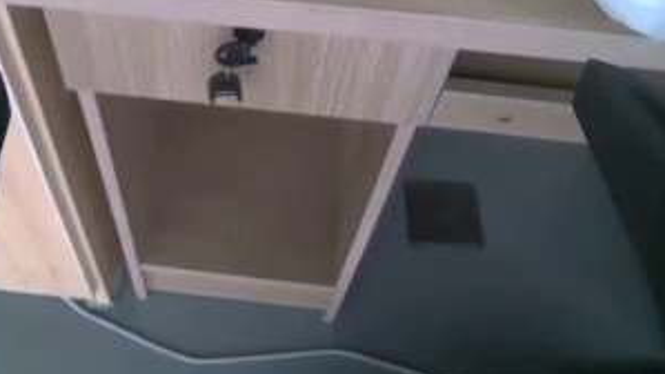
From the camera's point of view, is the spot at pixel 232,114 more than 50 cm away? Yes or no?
Yes.
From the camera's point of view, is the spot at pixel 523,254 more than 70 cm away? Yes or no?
Yes.
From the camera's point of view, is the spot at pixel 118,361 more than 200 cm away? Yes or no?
No.
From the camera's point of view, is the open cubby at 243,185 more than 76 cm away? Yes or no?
Yes.
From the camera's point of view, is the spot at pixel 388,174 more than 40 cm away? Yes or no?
Yes.
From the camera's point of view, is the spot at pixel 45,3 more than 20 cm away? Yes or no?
Yes.
